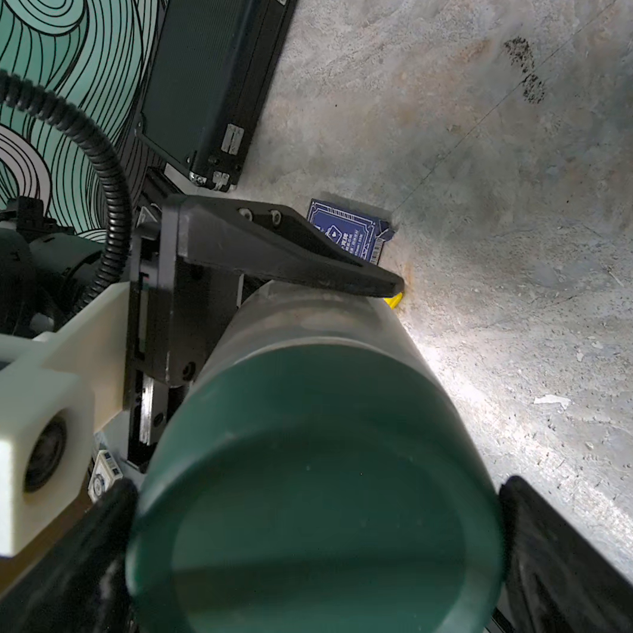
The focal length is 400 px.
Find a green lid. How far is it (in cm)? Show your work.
Position in the image: (319, 515)
Edges: (142, 489), (493, 489)
Apparent size = 493 − 142 = 351 px
True size ≈ 7.0 cm
Depth = focal length × true size / apparent size = 400 × 7.0 / 351 = 8.0 cm
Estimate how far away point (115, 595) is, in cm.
8.5
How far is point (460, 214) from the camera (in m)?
0.336
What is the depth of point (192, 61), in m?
0.508
